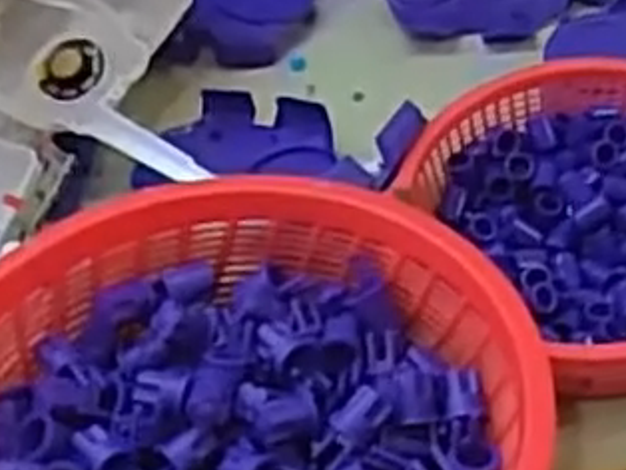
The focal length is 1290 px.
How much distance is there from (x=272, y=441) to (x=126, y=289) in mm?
71

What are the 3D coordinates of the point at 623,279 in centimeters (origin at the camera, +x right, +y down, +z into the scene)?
(10.5, 1.5, 43.1)

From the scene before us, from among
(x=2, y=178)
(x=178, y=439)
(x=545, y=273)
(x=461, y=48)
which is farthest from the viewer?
(x=461, y=48)

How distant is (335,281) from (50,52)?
188 mm

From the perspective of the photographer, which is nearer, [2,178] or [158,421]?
[158,421]

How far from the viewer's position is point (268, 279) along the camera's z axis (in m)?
0.418

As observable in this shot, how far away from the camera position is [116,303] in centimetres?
41.3

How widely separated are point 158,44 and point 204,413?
22.8 cm

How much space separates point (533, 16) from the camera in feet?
1.848

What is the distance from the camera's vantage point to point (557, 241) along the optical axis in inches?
17.74

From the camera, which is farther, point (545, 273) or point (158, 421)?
point (545, 273)

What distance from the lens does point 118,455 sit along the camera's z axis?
1.266 feet

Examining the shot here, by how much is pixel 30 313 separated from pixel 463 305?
13.7cm

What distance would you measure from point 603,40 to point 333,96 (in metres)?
0.115

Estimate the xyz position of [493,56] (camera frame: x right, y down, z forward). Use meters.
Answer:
(0.078, -0.078, 0.561)

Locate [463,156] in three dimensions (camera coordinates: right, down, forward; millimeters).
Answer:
(55, -29, 471)

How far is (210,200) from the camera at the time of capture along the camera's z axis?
0.419m

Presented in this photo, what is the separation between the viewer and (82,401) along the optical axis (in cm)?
39.7

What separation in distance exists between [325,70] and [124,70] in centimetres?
8.9

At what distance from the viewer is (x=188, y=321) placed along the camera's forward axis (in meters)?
0.410

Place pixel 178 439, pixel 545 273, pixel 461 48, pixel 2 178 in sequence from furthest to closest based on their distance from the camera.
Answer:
1. pixel 461 48
2. pixel 2 178
3. pixel 545 273
4. pixel 178 439

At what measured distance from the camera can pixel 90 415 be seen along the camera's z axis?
39.5 cm

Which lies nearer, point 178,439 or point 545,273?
point 178,439
